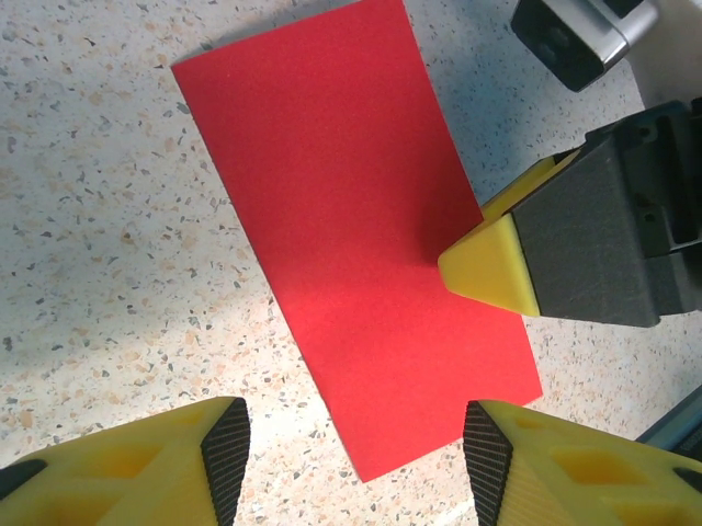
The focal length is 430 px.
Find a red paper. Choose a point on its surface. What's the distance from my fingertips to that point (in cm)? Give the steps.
Where the fingertips would meet: pixel (356, 419), depth ≈ 9.3 cm
Red paper: pixel (318, 114), depth ≈ 17.0 cm
Forward = object depth - fingertip depth = 17.0 - 9.3 = 7.7 cm
Right of the fingertips ≈ -1.4 cm
Down from the fingertips ≈ -9.3 cm
Total distance = sqrt(forward^2 + right^2 + down^2) = sqrt(7.7^2 + (-1.4)^2 + (-9.3)^2) = 12.2 cm
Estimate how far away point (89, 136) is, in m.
0.14
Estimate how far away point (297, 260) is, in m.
0.17
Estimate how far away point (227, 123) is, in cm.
16.1
